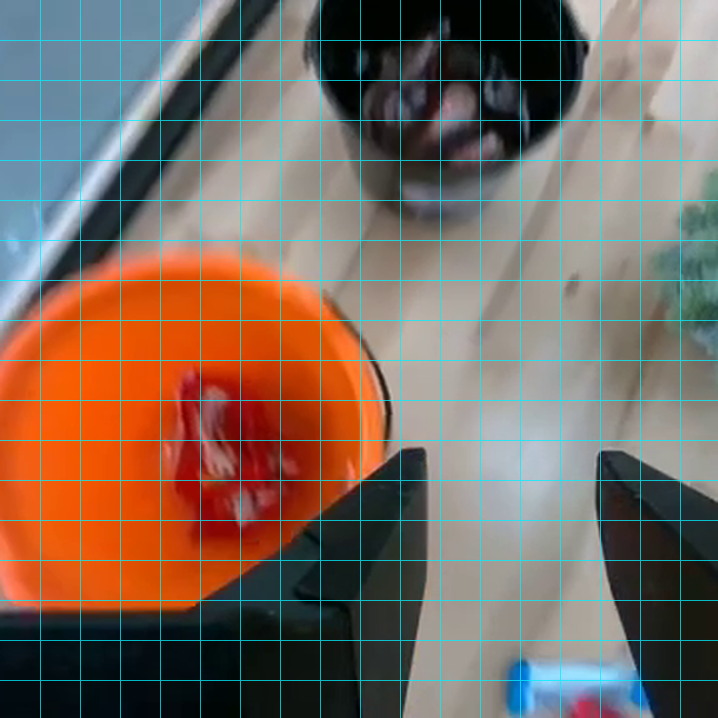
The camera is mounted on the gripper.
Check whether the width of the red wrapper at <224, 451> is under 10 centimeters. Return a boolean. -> true
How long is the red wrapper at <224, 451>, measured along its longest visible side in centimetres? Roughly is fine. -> 10
